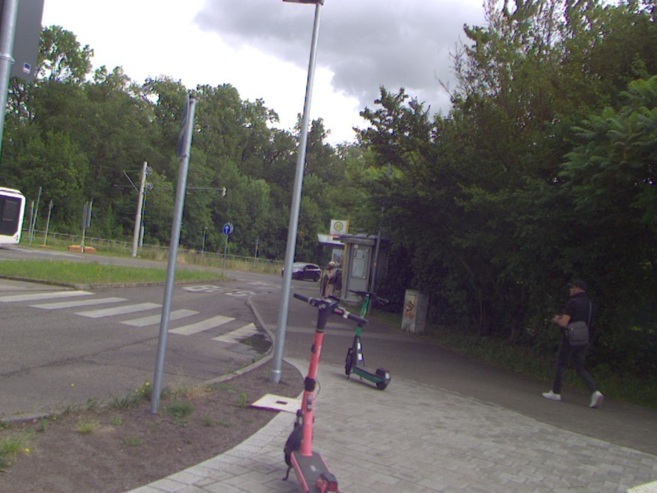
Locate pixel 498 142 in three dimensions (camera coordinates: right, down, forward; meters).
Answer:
(3.86, -2.30, 15.33)

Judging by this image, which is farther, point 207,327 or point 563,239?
point 207,327

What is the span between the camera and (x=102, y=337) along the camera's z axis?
35.1 feet

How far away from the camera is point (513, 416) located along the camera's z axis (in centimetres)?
824

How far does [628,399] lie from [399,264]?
42.6 ft

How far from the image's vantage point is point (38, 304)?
44.5 feet

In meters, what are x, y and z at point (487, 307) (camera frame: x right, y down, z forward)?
(4.63, 1.73, 19.41)

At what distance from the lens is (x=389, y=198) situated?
1626 cm

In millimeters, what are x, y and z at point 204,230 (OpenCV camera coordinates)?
(-14916, -1838, 76012)

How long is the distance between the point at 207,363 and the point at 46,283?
31.3 ft

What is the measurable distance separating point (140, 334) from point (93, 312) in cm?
245

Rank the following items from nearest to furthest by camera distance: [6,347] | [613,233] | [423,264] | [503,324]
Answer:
[6,347] < [613,233] < [503,324] < [423,264]

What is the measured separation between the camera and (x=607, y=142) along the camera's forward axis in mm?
10319

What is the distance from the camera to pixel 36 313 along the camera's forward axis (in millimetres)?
12122

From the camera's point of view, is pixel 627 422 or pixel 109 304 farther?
pixel 109 304

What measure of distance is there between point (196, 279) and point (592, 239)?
63.1 feet

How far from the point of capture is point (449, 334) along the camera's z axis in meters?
18.8

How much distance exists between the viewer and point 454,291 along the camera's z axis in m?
20.2

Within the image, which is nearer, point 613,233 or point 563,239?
point 613,233

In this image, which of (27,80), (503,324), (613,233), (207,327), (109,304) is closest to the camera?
(27,80)

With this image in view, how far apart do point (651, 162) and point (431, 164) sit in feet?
25.9

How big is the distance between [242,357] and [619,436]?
588 cm

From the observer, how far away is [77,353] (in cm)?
890
